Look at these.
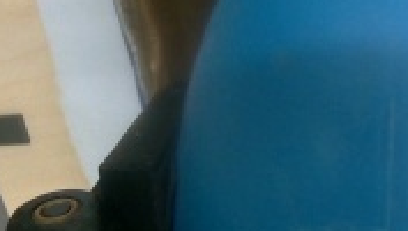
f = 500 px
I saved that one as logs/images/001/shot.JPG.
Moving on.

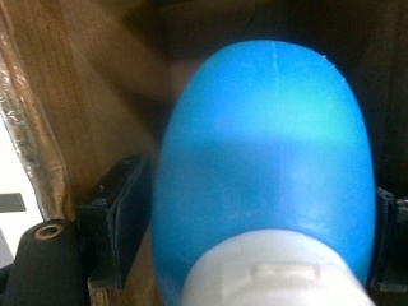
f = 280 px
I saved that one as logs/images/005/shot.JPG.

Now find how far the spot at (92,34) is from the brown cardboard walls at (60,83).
~2.8 cm.
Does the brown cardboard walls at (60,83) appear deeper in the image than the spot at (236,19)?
No.
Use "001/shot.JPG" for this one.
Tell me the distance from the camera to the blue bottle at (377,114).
~6.3 cm.
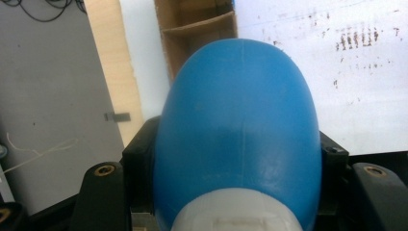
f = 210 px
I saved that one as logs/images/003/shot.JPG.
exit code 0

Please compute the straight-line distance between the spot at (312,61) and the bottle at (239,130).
~41.2 cm.
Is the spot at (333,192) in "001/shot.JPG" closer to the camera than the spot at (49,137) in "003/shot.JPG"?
Yes.
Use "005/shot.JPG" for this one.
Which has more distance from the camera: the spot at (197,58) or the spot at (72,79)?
The spot at (197,58).
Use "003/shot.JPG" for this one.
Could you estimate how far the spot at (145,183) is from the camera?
~7.4 cm.
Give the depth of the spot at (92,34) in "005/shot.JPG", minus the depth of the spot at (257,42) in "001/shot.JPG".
2.2 cm.
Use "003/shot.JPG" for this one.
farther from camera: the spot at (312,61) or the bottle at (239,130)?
The spot at (312,61).
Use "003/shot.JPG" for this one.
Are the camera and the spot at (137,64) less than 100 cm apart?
Yes.
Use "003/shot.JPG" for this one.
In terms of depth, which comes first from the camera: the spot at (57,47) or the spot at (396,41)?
The spot at (396,41).
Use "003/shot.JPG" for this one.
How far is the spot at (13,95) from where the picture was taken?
~130.9 cm.
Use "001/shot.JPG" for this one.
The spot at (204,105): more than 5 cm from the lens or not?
Yes.
